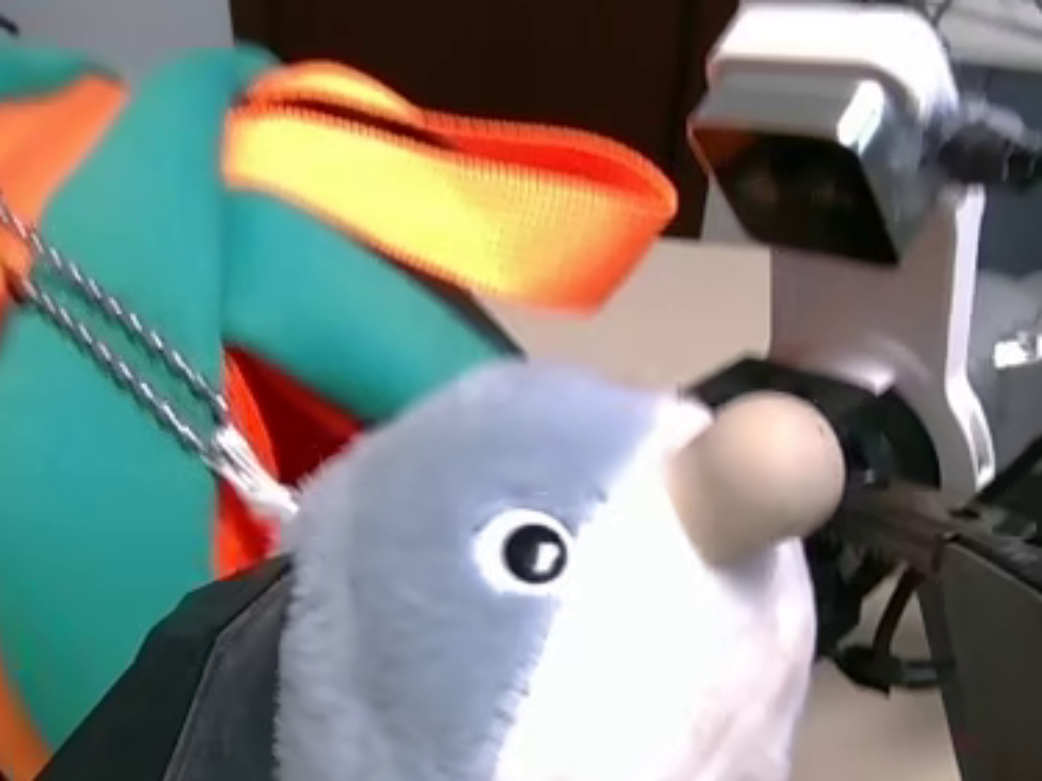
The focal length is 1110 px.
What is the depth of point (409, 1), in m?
2.097
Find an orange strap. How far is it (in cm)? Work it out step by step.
Position in the image: (532, 215)
Edge pixels: (229, 130), (647, 244)
Span in pixels = sqrt((647 - 229)^2 + (244 - 130)^2) = 433 px
Actual span: about 6.6 cm
Distance from the camera = focal length * actual span / span in pixels = 1110 * 6.6 / 433 = 16.9 cm
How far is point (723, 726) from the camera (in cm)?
11.0
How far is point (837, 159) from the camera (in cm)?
20.4
